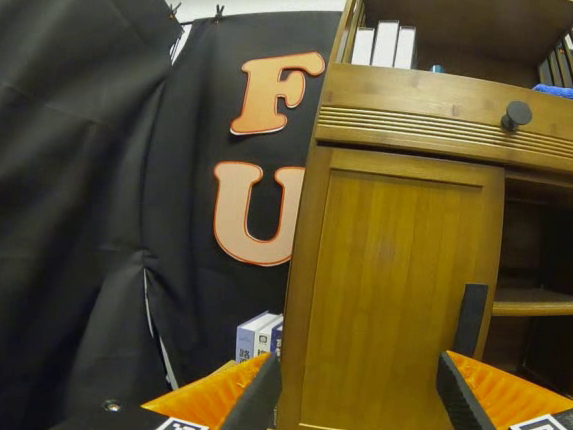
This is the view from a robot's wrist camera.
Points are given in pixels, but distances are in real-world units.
A straight line from the spot at (477, 339) to the spot at (138, 291) would be 86 centimetres long.
distance from the round black knob near (516, 115) to the brown wooden double-door shoe cabinet near (465, 236) is roughly 20 centimetres
Measured point to point, the spot at (229, 208) and the spot at (559, 143) are 80 centimetres apart.
Along the camera's viewing axis, the round black knob near (516, 115) is 32 centimetres out.
The 3D distance between the spot at (371, 84) and the spot at (167, 99) comes to 75 centimetres.
When the spot at (407, 221) and the spot at (138, 291) are compared by camera distance, the farther is the spot at (138, 291).
